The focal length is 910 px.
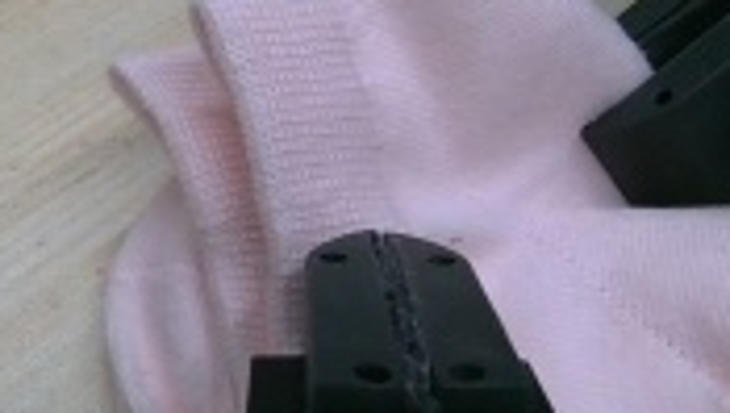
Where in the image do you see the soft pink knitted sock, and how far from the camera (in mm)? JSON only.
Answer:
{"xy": [502, 223], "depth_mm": 113}

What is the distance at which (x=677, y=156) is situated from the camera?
118 millimetres

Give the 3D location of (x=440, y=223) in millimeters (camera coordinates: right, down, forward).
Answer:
(9, 2, 110)

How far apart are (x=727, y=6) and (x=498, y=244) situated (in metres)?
0.053

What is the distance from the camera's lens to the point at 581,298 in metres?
0.108

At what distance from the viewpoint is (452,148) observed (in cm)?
11.2

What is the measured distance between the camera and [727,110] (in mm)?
122

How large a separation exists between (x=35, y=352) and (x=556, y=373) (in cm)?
6.6

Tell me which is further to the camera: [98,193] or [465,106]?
[98,193]

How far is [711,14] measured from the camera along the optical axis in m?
0.131

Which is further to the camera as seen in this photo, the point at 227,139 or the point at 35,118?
the point at 35,118

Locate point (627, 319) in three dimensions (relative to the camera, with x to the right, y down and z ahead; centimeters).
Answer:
(3.0, 1.3, 10.6)

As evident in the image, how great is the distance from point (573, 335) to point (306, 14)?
0.155 feet

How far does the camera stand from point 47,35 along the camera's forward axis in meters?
0.150

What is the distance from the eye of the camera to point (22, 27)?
0.491 feet

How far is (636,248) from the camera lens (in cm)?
11.2

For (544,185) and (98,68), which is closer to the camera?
(544,185)

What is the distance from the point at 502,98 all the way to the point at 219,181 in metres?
0.038
